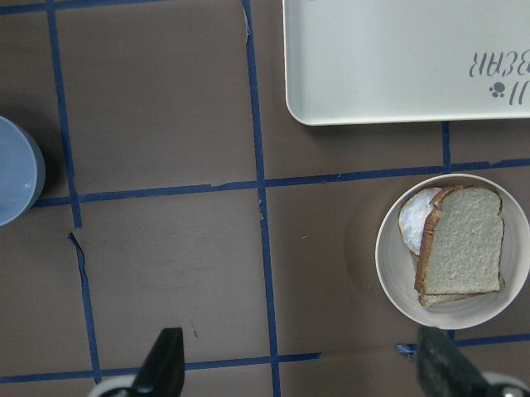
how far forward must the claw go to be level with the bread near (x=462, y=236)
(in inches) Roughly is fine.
12 inches
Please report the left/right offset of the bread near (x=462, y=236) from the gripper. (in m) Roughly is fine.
right by 0.22 meters
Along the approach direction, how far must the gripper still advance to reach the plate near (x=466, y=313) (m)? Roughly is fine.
0.33 meters
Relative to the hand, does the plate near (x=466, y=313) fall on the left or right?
right
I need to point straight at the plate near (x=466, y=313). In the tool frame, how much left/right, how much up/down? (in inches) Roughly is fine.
right by 10 inches / down by 5 inches
